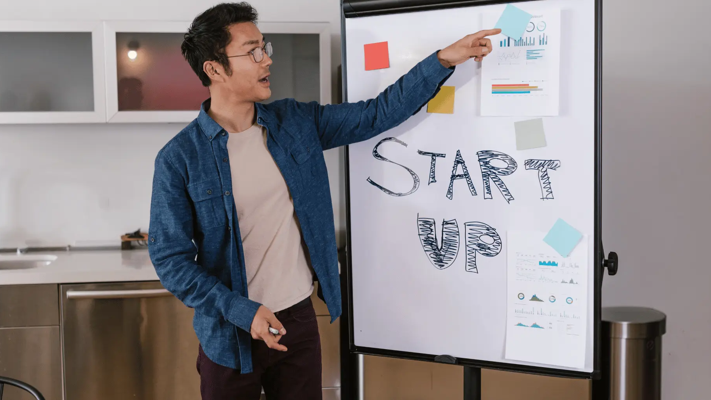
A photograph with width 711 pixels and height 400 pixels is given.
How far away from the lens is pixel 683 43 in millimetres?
2567

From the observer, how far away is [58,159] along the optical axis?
2512 mm

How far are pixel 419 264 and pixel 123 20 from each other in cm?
149

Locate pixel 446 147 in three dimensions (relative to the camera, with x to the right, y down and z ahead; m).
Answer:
(0.23, -0.13, 1.46)

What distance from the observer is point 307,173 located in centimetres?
147

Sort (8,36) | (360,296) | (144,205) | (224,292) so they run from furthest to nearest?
(144,205)
(8,36)
(360,296)
(224,292)

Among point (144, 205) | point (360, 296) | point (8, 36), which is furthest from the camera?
point (144, 205)

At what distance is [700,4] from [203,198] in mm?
2376

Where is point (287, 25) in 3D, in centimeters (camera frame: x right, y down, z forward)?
(-27, -68, 224)

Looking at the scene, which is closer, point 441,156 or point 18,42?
point 441,156

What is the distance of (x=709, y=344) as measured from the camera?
270 cm

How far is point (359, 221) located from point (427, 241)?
0.19 meters

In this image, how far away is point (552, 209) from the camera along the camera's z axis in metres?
1.37

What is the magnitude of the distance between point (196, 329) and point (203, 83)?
0.62 meters

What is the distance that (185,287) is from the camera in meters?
1.32

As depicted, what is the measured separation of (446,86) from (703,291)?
1.95 metres

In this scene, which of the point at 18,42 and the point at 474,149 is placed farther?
the point at 18,42

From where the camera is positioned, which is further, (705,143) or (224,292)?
(705,143)

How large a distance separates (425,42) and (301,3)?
4.03 feet

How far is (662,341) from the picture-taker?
8.74ft

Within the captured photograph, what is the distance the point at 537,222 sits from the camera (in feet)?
4.54

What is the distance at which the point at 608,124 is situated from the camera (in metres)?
2.59

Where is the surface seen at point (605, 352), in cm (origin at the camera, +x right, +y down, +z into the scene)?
(97, 59, 230)
